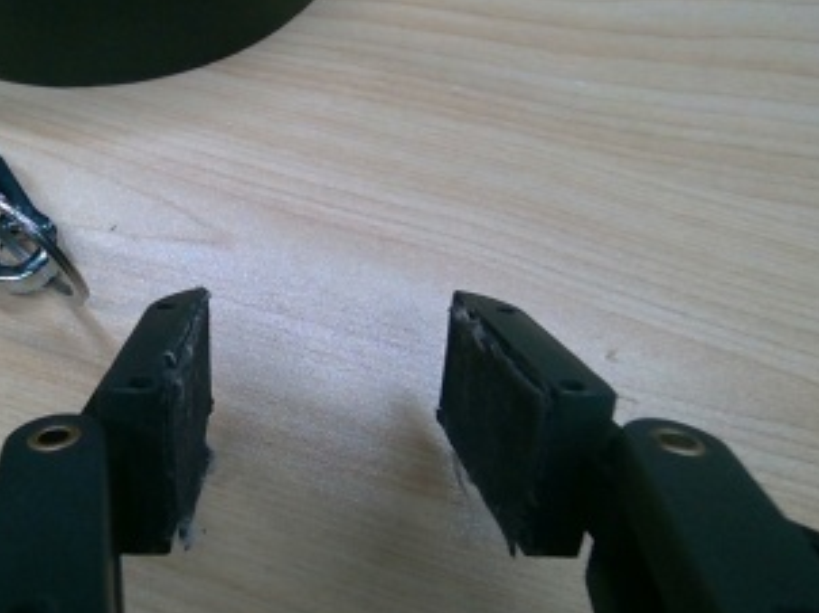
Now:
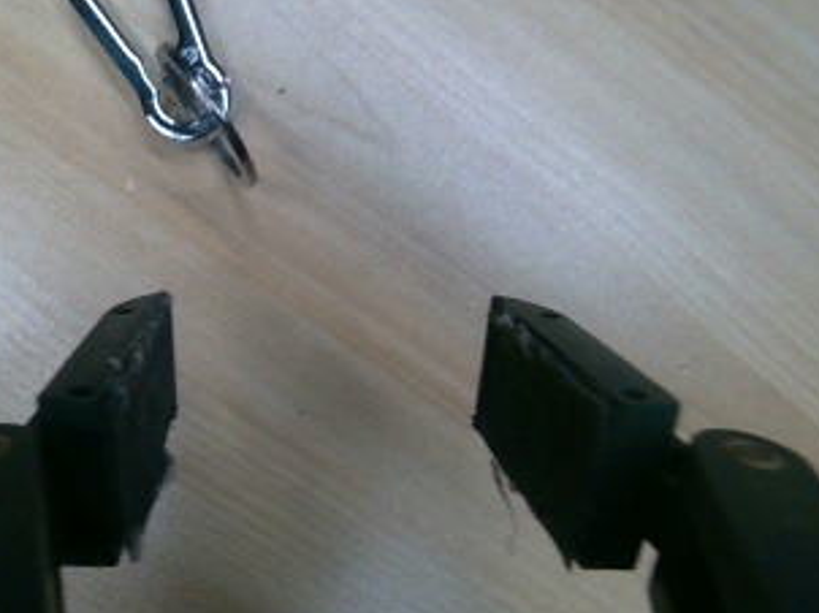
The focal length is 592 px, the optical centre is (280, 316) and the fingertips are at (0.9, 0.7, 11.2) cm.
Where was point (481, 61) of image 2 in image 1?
[287, 159]
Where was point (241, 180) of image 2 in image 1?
[81, 301]
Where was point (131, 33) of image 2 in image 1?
out of view
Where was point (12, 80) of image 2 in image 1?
out of view
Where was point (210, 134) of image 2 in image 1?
[43, 268]
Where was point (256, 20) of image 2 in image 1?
[76, 182]
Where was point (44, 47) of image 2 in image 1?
out of view
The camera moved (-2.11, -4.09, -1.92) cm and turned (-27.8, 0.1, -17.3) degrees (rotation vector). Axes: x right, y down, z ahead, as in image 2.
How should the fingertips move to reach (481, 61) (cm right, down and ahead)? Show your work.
In image 1: (287, 159)
Lens distortion: small
Without the rotation = (287, 159) rotated by (27.8, -0.1, 17.3) degrees = (401, -210)
Parallax in y = -210 - 61 = -271 px
Pixels from centre = -210 - 316 = -526 px
Depth = (focal length * move down - pixels from centre * move ahead) / parallax = (592 * (-4.09) - (-526) * (-1.92)) / (-271) = (-2421.28 - 1009.92) / (-271) = -3431.2 / (-271) = 12.7 cm
Right of the camera = (x - centre x) * depth / focal length = (481 - 280) * 12.7 / 592 = 4.3 cm
Down from the camera = (y - centre y) * depth / focal length = (61 - 316) * 12.7 / 592 = -5.5 cm
From the fingertips = (right, down, depth) - fingertips = (4.3, -5.5, 12.7) - (0.9, 0.7, 11.2) = (3.4, -6.2, 1.5) cm
Between the fingers? no
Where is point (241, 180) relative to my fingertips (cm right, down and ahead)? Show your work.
In image 1: (81, 301)
Lens distortion: small
Without the rotation = (81, 301) rotated by (27.8, -0.1, 17.3) degrees = (110, -86)
Parallax in y = -86 - 180 = -266 px
Pixels from centre = -86 - 316 = -402 px
Depth = (focal length * move down - pixels from centre * move ahead) / parallax = (592 * (-4.09) - (-402) * (-1.92)) / (-266) = (-2421.28 - 771.84) / (-266) = -3193.12 / (-266) = 12.0 cm
Right of the camera = (x - centre x) * depth / focal length = (241 - 280) * 12.0 / 592 = -0.8 cm
Down from the camera = (y - centre y) * depth / focal length = (180 - 316) * 12.0 / 592 = -2.8 cm
From the fingertips = (right, down, depth) - fingertips = (-0.8, -2.8, 12.0) - (0.9, 0.7, 11.2) = (-1.7, -3.5, 0.8) cm
Between the fingers? no
